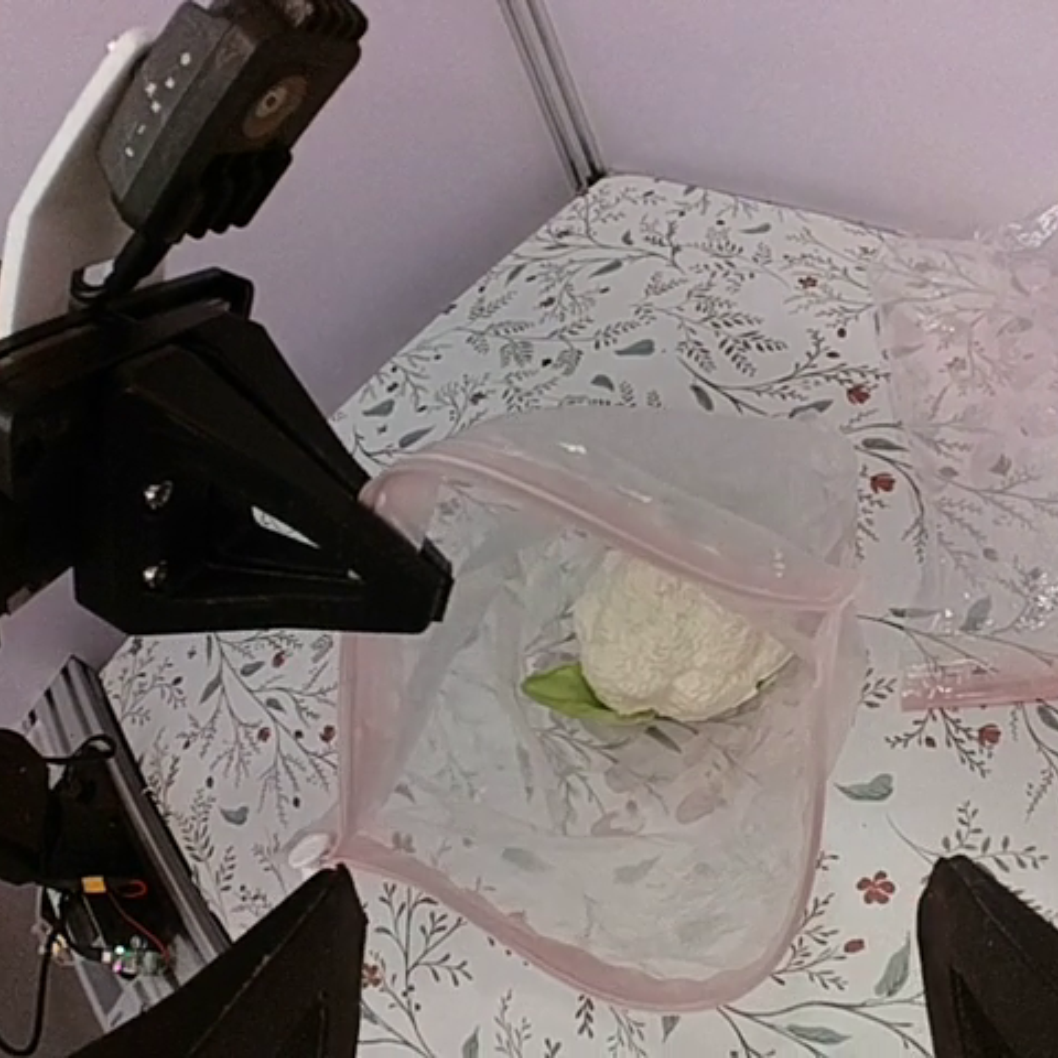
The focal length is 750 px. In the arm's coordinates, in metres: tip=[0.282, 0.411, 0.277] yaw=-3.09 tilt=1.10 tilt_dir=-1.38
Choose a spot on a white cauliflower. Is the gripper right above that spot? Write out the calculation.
White cauliflower: at (664, 651)
Going straight down, the gripper lands at: (799, 968)
Error right in the picture: about -0.046 m
Error up in the picture: about 0.151 m
Picture right, in the arm's axes = (cos(yaw), sin(yaw)) = (cos(-3.09), sin(-3.09)) = (-0.999, -0.052)
Picture up, in the arm's axes = (-sin(yaw), cos(yaw)) = (0.052, -0.999)
Move = error right * picture right + error up * picture up = -0.046 * (-0.999, -0.052) + 0.151 * (0.052, -0.999) = (0.054, -0.148) m
Target = tip + move = (0.282, 0.411) + (0.054, -0.148) = (0.336, 0.263) m
Distance to move = sqrt(0.054^2 + (-0.148)^2) = 0.158 m
Lined up (within 0.02 m)? 0.158 >= 0.02, so no
